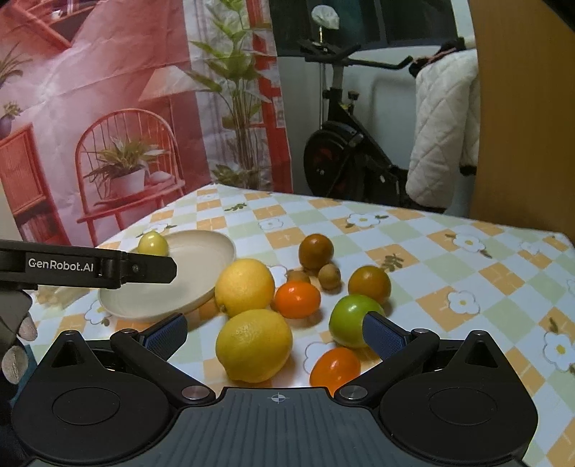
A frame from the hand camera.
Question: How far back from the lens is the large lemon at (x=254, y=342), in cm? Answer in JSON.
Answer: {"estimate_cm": 18.6}

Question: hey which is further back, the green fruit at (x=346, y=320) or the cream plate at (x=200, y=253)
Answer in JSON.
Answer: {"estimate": "cream plate"}

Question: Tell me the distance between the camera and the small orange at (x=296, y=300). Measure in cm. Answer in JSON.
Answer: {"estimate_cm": 24.9}

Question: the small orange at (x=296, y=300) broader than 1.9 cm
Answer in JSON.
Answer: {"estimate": true}

